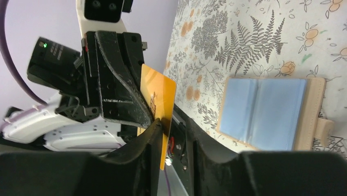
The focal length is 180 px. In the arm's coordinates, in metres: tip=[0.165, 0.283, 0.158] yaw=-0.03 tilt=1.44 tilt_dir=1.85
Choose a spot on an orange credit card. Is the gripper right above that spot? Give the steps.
Orange credit card: at (159, 90)
Where the gripper would land: (287, 131)
Offset right in the image ~ 0.009 m (measured in the arm's xy plane; from this camera angle, the point appears left of the landing spot)
Offset up in the image ~ 0.022 m
Image right, in the arm's axes = (cos(yaw), sin(yaw)) = (cos(-0.03), sin(-0.03)) = (1.000, -0.030)
Image up, in the arm's axes = (-sin(yaw), cos(yaw)) = (0.030, 1.000)
Move = offset right * image right + offset up * image up = 0.009 * (1.000, -0.030) + 0.022 * (0.030, 1.000) = (0.010, 0.022) m
New position = tip + move = (0.165, 0.283) + (0.010, 0.022) = (0.175, 0.305) m
Distance to move = sqrt(0.010**2 + 0.022**2) = 0.024 m
Lined up (within 0.02 m)? 0.024 >= 0.02, so no
